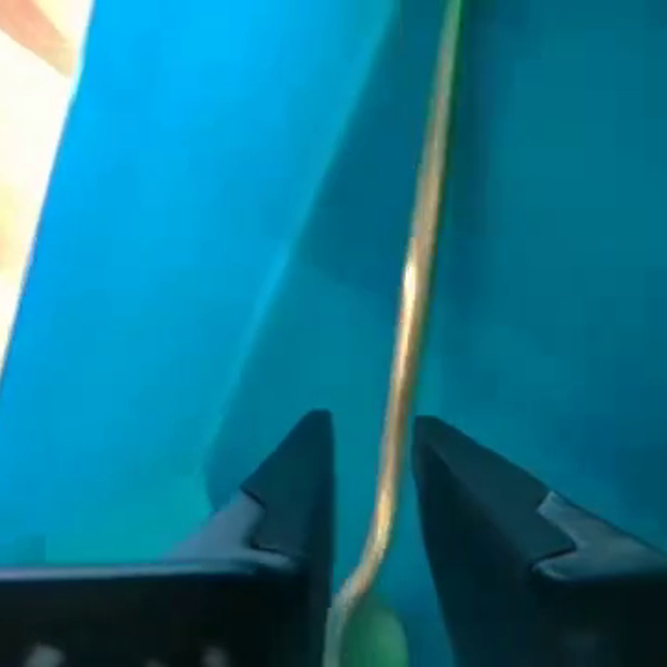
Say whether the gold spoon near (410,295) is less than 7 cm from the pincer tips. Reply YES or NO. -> YES
